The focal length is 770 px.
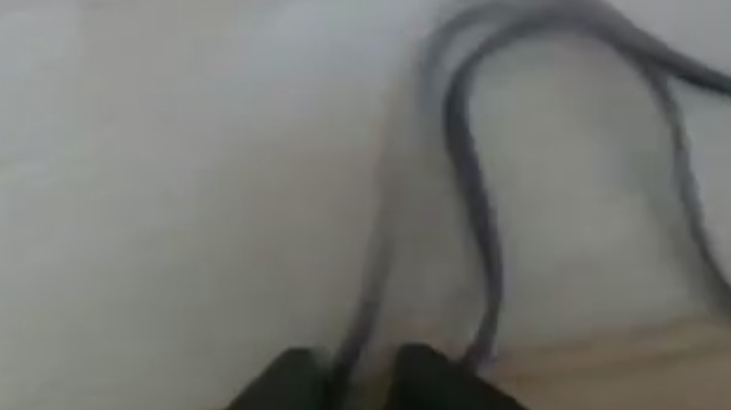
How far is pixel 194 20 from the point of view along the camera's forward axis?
3.73 inches

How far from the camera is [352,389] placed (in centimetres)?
9.7

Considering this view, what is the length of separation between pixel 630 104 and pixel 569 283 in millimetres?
23

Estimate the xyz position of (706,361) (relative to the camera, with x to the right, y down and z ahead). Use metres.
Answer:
(0.043, 0.020, 0.100)

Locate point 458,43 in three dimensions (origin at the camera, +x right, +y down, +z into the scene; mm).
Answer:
(11, -20, 96)

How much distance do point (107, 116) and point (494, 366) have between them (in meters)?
0.059

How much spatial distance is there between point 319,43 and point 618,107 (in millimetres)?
38

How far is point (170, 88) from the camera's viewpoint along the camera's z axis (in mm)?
95

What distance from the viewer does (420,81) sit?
0.096 meters

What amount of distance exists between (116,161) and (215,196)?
1.3cm

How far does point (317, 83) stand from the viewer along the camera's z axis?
96 mm

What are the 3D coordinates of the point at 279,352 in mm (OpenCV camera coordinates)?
(-11, 19, 97)

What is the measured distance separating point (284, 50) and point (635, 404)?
2.49 inches

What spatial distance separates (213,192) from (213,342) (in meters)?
0.019

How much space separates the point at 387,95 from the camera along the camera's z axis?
9.6 centimetres

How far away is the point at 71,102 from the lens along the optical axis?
0.311 ft

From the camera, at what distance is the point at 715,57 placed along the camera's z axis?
9.9cm

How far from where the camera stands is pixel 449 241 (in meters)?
0.097
